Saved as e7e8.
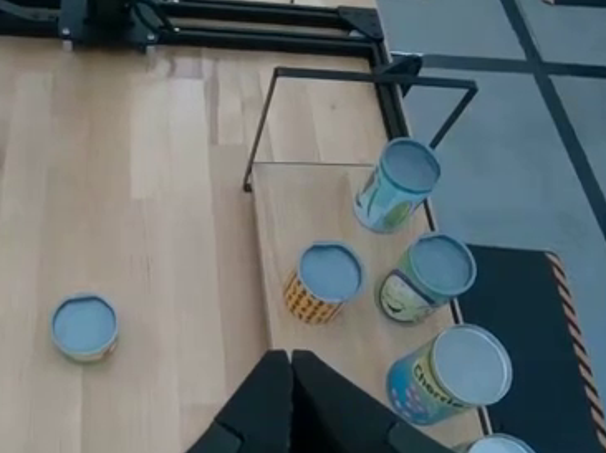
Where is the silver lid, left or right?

right

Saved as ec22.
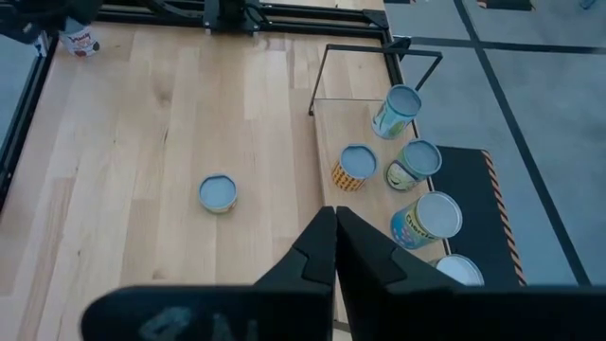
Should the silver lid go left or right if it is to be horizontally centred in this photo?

left

